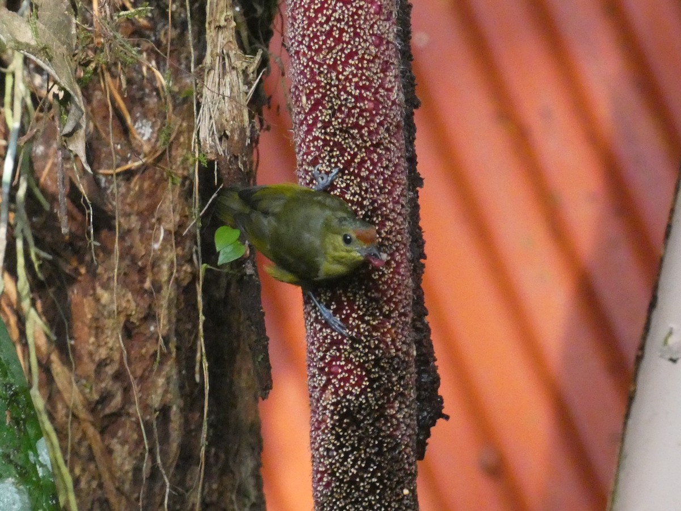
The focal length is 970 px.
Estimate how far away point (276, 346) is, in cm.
64.0
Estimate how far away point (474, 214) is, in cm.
62.2
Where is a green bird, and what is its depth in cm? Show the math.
Position in the image: (302, 234)
Endpoints: (222, 191), (382, 265)
Span in the image = sqrt((382 - 222)^2 + (265 - 191)^2) = 176 px
True span ≈ 8.8 cm
Distance = focal length * true span / span in the image = 970 * 8.8 / 176 = 48.5 cm
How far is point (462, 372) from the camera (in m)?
0.631
